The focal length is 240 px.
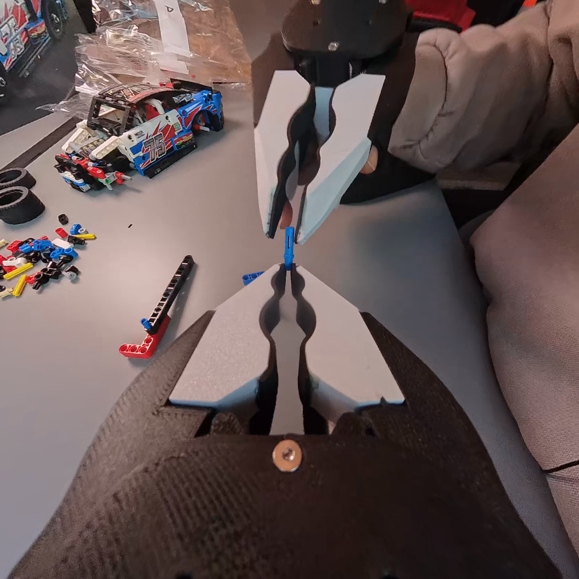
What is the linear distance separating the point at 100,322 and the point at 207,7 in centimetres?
59.5

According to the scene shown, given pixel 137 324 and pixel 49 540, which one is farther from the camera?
pixel 137 324

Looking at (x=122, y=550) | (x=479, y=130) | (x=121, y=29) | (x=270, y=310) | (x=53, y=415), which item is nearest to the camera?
(x=122, y=550)

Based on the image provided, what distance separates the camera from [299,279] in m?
0.12

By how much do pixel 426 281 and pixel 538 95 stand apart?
205 millimetres

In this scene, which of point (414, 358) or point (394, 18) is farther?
point (394, 18)

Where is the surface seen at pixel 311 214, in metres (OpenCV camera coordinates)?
(0.012, -0.039, 0.127)

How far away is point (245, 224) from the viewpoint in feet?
0.92

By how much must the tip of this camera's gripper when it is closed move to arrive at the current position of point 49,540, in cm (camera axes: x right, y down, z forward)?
(-4.2, 5.8, -11.0)

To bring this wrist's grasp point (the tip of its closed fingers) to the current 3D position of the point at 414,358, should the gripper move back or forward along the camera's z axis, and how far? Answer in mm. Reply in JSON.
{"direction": "back", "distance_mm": 76}

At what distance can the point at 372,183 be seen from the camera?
0.968ft

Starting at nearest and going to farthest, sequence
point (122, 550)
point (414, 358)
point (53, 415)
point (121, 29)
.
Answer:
1. point (122, 550)
2. point (414, 358)
3. point (53, 415)
4. point (121, 29)

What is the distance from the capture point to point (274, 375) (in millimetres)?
76

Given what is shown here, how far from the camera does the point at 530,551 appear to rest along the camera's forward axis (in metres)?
0.04

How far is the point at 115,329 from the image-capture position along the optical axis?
0.21 meters

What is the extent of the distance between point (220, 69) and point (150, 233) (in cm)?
35.7

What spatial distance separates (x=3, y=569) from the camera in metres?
0.13

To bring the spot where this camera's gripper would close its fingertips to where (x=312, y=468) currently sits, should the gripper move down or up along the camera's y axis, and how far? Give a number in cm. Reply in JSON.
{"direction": "down", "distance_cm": 5.0}

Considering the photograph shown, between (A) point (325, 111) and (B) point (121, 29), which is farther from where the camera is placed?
(B) point (121, 29)

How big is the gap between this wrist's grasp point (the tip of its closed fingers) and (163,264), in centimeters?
16.0

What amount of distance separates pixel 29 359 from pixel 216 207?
22.1 centimetres

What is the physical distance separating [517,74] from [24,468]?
48.5 centimetres

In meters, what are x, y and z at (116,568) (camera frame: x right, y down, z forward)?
(-0.027, 0.043, 0.037)

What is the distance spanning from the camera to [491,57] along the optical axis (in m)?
0.21

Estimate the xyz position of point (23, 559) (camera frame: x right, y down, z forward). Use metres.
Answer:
(-0.146, 0.148, 0.133)

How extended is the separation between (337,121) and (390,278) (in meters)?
0.15

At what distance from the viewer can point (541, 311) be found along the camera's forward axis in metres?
0.16
